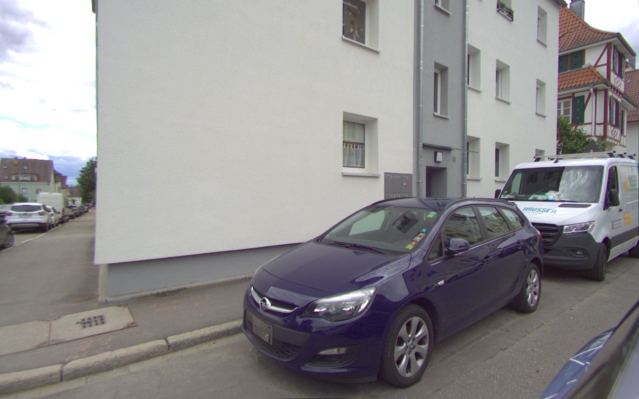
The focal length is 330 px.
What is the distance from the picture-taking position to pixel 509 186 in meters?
7.70

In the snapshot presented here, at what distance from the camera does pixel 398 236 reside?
4.56 meters

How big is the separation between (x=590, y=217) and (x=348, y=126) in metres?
4.78

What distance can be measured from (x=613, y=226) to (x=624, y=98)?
21109 millimetres

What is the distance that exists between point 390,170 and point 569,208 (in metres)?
3.47

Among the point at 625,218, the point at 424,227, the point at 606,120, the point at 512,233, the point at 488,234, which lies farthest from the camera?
the point at 606,120

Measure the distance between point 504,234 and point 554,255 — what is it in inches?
106

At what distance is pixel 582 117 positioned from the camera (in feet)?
64.4

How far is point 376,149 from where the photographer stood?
7650 mm

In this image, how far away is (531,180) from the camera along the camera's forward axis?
321 inches

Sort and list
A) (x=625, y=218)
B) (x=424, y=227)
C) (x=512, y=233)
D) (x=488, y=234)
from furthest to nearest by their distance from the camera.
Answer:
1. (x=625, y=218)
2. (x=512, y=233)
3. (x=488, y=234)
4. (x=424, y=227)

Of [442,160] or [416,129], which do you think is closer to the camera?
[416,129]

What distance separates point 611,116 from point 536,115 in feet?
35.3

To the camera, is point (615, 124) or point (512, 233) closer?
point (512, 233)

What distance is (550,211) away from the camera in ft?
19.7

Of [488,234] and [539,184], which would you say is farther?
[539,184]

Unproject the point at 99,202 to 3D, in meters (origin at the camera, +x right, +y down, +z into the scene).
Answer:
(-2.84, 0.09, 4.34)

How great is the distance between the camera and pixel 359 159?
8.00 meters

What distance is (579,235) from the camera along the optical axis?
18.4 ft

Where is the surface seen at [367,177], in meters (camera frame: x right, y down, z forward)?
(1.18, -0.39, 7.39)

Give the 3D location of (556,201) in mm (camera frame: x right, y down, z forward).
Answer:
(4577, 102, 6274)

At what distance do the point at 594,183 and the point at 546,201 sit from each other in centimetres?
183

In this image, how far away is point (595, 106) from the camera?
756 inches
